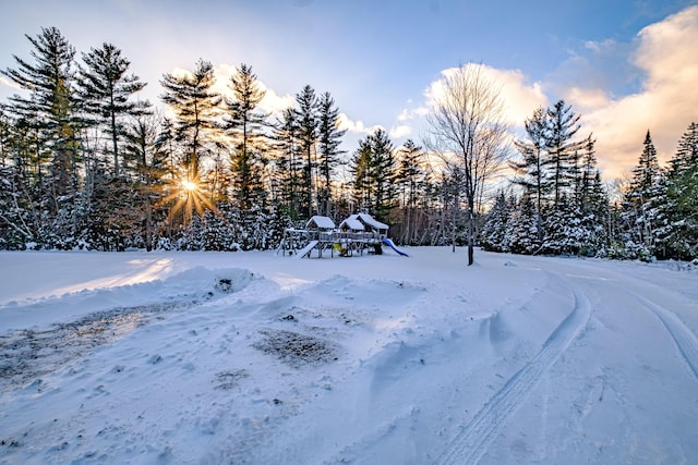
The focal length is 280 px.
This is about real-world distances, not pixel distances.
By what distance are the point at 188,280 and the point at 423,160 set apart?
3074 cm

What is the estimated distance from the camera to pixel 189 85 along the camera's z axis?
1947cm

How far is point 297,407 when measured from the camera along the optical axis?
2393 millimetres

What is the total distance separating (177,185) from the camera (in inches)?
754

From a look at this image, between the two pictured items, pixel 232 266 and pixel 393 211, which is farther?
pixel 393 211

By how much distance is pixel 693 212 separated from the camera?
12812 mm

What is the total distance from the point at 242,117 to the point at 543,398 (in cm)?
2421

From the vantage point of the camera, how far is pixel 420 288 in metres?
6.68

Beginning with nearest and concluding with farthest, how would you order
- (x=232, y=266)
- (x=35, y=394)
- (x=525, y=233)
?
1. (x=35, y=394)
2. (x=232, y=266)
3. (x=525, y=233)

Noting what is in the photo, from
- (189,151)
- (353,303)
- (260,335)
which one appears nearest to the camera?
(260,335)

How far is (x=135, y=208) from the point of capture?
17875 mm

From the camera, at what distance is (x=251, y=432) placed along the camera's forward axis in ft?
6.83

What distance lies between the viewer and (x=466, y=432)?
2.20m

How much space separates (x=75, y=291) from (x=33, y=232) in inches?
755

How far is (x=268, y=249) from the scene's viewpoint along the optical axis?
22453 mm

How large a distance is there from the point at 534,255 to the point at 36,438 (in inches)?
1050

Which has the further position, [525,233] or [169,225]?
[525,233]

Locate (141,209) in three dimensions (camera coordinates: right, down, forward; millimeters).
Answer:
(-13549, -1494, 18266)

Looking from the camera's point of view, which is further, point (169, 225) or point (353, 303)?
point (169, 225)

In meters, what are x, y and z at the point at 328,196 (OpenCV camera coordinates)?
(-1.90, -3.40, 26.42)

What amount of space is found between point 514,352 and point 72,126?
87.6 feet

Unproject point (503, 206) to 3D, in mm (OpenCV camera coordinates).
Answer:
(17890, -3034, 32469)

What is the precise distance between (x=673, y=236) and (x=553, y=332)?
1603cm
